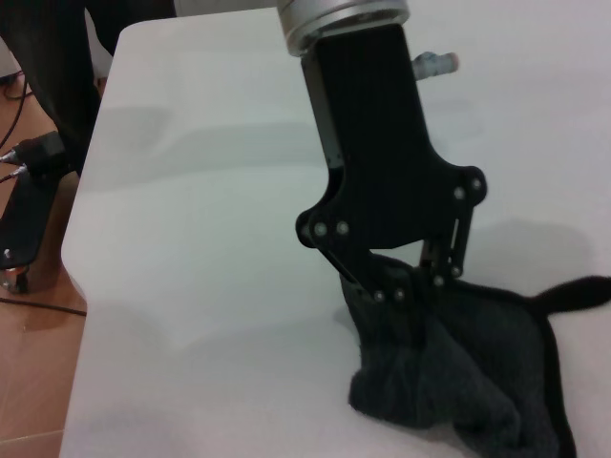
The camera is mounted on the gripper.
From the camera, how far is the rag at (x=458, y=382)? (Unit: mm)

245 millimetres

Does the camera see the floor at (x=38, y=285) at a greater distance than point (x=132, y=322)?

yes

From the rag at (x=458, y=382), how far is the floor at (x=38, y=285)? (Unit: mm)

1341 millimetres

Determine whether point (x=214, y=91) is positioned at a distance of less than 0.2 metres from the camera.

no

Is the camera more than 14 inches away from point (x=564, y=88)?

yes

